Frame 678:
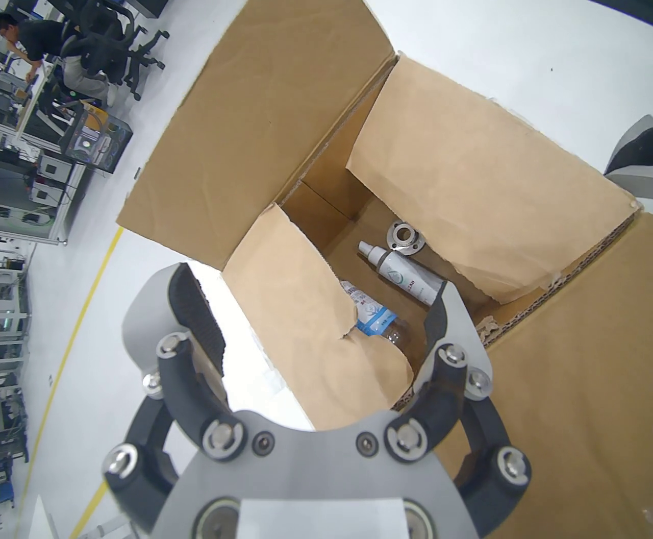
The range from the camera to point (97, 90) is 2291 millimeters.
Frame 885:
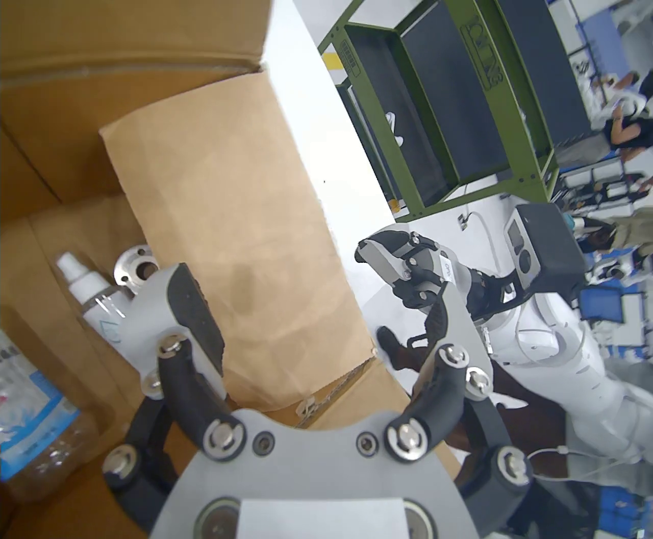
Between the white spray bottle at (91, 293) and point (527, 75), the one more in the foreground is the white spray bottle at (91, 293).
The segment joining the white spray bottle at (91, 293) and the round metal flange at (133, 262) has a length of 41 millimeters.
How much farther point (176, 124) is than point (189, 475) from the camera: 103 millimeters.
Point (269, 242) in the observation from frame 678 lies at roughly 266 millimeters from the camera.
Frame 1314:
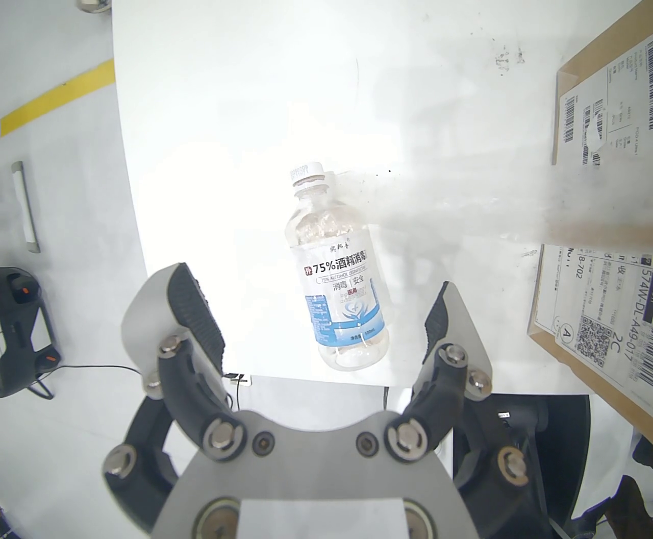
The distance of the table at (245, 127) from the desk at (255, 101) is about 27 millimeters.
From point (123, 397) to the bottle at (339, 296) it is 1681 millimeters.
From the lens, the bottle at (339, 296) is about 192 millimeters away.
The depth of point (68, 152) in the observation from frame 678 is 1954 millimeters.
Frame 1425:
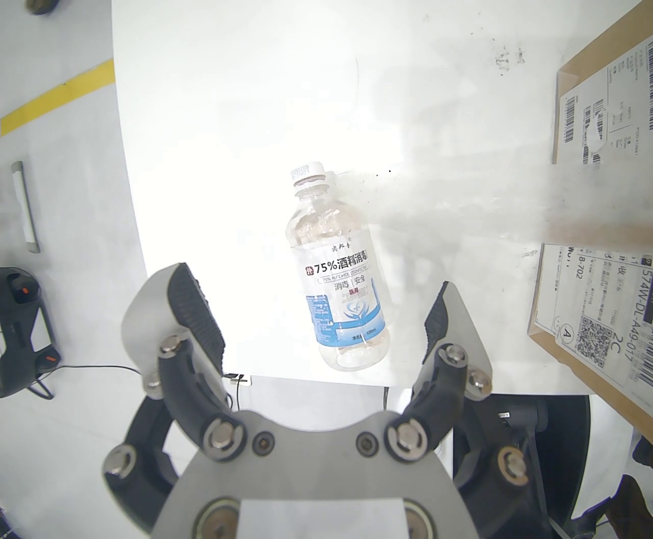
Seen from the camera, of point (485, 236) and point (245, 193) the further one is point (245, 193).
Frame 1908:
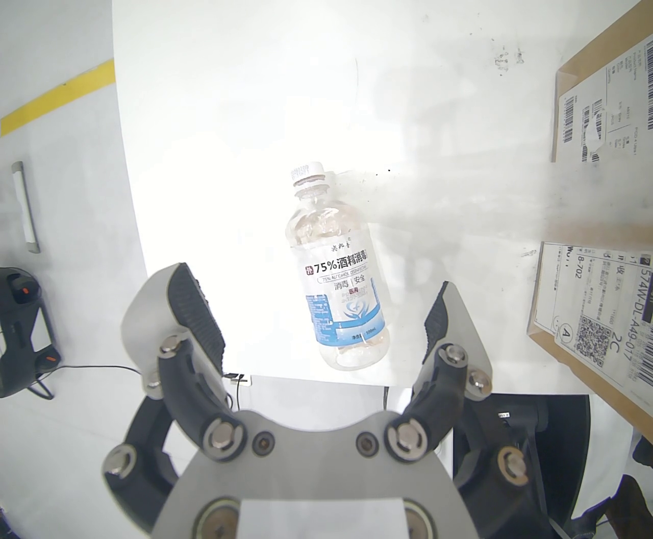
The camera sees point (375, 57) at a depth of 207 millimeters.
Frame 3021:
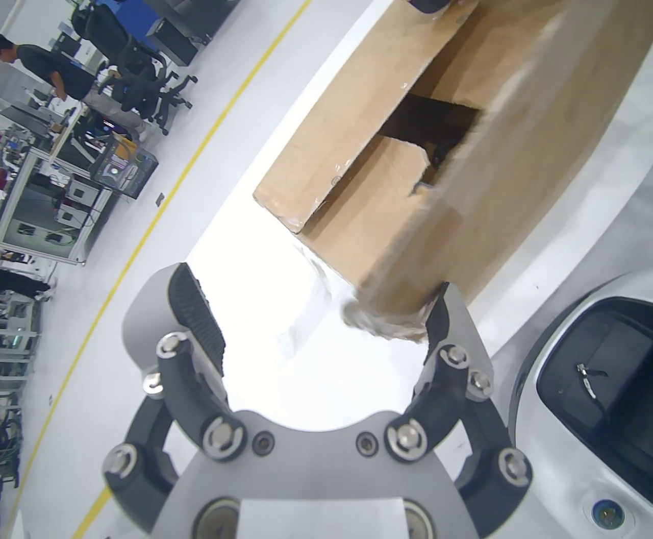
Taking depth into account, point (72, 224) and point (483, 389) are 3769 millimeters apart.
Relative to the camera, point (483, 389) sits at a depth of 79 millimeters.
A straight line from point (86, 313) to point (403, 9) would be 3425 millimeters long.
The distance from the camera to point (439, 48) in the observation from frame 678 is 360 millimeters.
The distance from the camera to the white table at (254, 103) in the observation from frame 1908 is 237 millimeters.
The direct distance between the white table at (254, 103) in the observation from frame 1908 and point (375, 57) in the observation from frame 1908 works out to 120 millimeters.
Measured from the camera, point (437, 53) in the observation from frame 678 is 361 millimeters away.
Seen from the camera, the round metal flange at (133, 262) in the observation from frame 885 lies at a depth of 217 millimeters.
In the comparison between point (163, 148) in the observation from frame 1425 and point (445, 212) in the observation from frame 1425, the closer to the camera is point (445, 212) in the observation from frame 1425.
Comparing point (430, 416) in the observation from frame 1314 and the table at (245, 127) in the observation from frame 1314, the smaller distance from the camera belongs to point (430, 416) in the observation from frame 1314.
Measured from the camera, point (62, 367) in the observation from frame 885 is 203 millimeters away.
